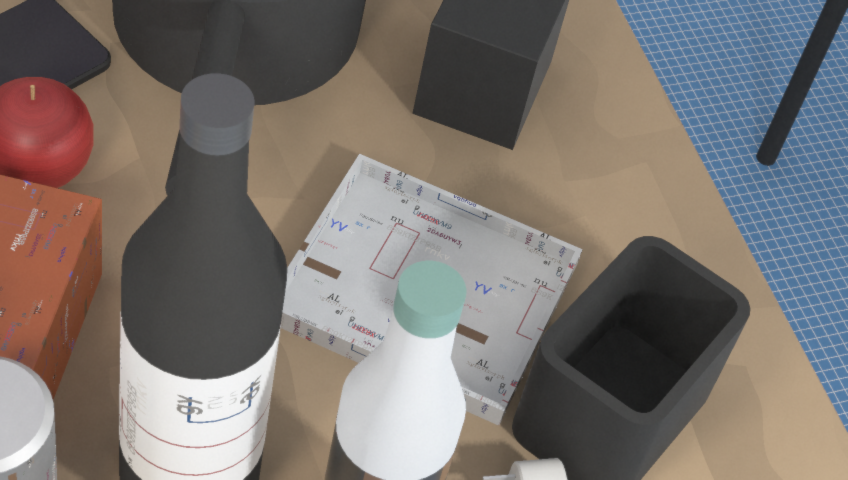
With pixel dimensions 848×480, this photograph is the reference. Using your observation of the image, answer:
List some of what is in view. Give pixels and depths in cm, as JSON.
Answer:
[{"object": "tray", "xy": [409, 230], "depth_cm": 106.3}, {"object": "bottle", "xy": [405, 387], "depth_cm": 78.5}]

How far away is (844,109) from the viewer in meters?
2.481

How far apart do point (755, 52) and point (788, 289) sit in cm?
43.0

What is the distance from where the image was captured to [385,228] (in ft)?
3.480

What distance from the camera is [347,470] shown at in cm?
83.7

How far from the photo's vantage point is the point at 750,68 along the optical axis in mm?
2504

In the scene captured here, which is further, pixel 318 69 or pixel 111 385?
pixel 318 69

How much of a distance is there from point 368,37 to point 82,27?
0.189 metres

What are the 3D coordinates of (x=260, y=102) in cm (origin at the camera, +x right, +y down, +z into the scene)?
(-10.5, -8.8, 111.0)

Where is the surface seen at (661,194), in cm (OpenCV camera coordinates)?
(15.3, -2.9, 111.5)

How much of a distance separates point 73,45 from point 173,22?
8.7 cm

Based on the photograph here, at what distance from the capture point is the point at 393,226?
3.487ft

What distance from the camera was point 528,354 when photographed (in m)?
1.003

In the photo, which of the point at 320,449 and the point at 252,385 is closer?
the point at 252,385

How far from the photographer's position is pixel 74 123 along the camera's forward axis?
3.312 feet

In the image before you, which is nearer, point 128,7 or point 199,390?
point 199,390

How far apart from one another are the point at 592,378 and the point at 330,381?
154mm

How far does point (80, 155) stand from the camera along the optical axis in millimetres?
1017
